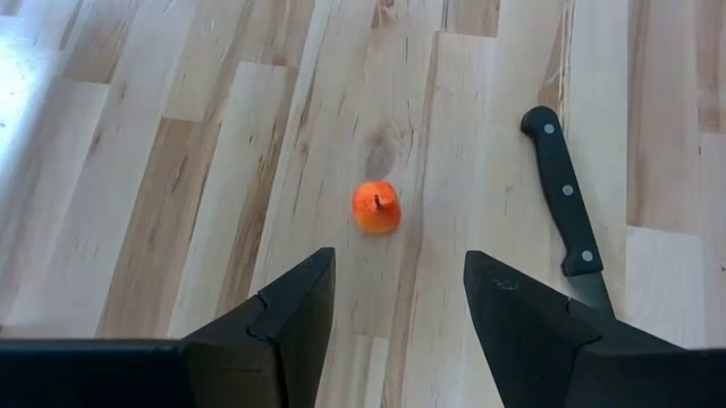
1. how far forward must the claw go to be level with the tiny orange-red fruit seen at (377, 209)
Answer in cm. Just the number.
9.3
